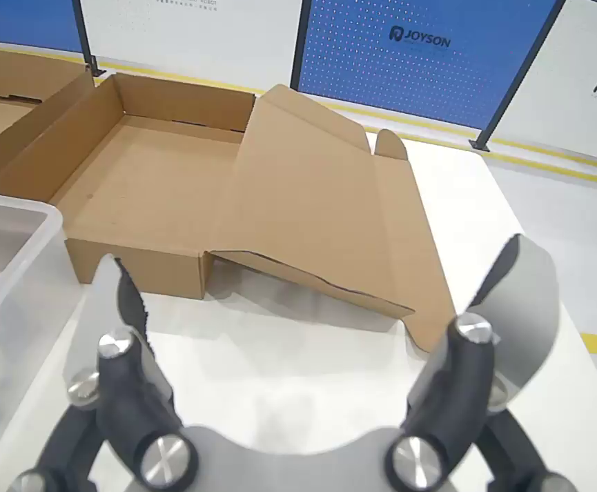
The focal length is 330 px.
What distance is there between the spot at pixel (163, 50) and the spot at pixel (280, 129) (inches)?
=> about 95 inches
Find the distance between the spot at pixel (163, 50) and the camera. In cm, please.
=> about 228 centimetres
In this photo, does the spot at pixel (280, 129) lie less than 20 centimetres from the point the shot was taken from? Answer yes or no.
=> no
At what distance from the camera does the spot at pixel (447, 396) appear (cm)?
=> about 6 centimetres
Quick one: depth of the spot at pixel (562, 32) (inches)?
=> about 76 inches
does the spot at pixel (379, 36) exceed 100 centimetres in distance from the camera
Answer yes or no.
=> yes
